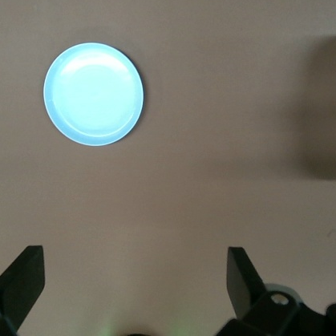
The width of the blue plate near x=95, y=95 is 0.186 m.
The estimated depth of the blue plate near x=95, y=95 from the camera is 0.579 m.
